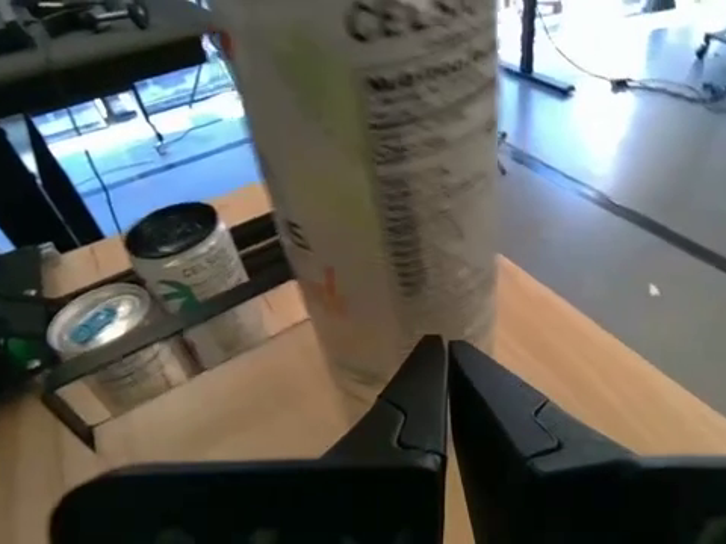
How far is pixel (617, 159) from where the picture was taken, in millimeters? About 2158 millimeters.
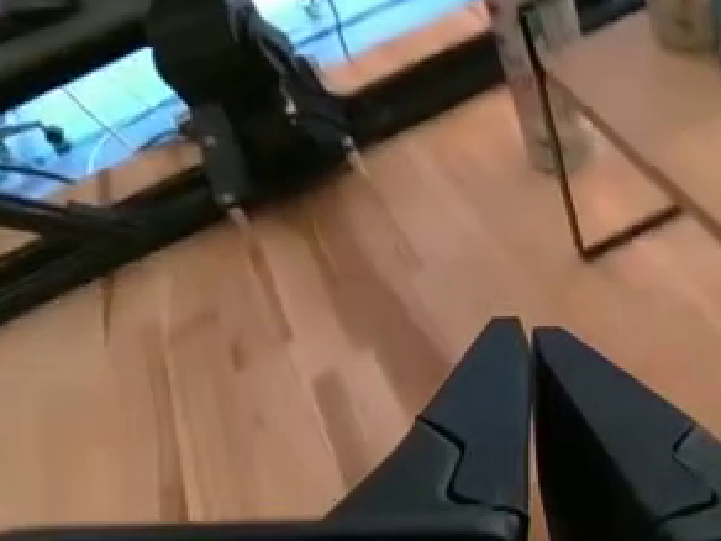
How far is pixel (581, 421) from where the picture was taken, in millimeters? About 75 millimeters.
